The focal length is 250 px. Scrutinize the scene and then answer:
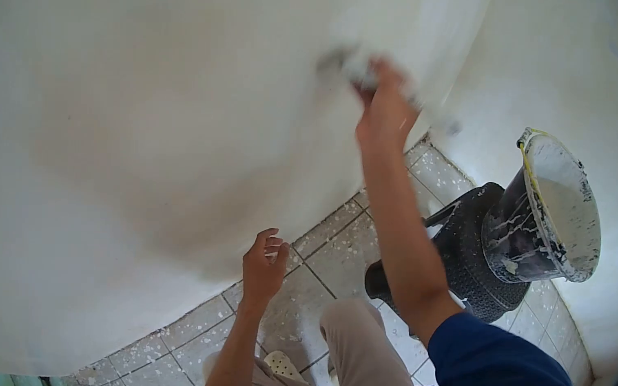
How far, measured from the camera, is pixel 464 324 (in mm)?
207

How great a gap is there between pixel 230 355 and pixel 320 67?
45.0 centimetres

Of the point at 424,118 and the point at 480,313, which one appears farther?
the point at 424,118

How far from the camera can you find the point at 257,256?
0.41 meters

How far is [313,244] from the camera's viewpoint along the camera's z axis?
2.966 feet

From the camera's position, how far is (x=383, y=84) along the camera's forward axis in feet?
0.81

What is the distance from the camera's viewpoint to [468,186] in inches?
42.40

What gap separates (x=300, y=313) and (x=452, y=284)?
505 millimetres

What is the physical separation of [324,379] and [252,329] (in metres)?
0.52

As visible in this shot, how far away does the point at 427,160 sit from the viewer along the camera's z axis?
43.87 inches

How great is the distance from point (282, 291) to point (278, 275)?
464 millimetres

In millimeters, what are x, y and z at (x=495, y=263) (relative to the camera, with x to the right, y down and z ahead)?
(382, 151, 392)

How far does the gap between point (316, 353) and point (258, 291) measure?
0.52m

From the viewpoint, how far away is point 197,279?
58.7cm

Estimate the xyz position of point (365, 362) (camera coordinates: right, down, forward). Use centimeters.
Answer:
(11.7, 34.2, 41.1)

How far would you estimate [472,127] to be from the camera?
2.849 ft

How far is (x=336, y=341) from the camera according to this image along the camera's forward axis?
0.49 metres

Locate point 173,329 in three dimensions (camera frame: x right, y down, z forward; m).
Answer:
(-0.468, 0.498, 0.698)

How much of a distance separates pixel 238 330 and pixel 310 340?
1.622 feet
